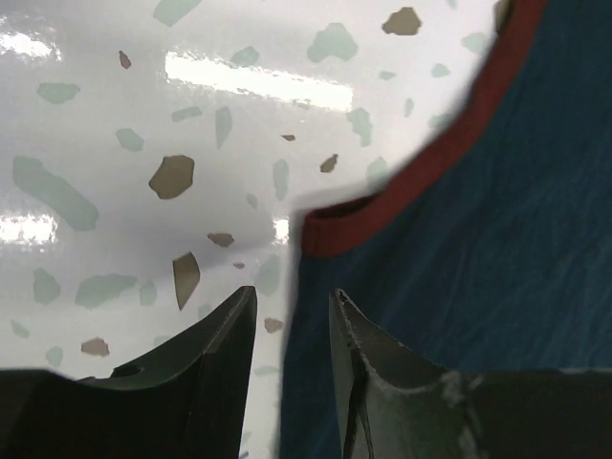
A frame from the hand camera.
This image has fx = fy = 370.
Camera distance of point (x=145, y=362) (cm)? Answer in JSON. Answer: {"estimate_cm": 7.5}
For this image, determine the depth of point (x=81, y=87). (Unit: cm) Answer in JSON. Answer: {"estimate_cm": 11.9}
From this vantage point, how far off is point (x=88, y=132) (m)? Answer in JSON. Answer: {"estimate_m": 0.125}
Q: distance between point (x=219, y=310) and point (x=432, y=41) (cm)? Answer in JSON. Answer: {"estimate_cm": 14.8}
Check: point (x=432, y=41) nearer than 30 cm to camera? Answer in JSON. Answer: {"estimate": true}
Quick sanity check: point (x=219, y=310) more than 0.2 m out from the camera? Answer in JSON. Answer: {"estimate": false}
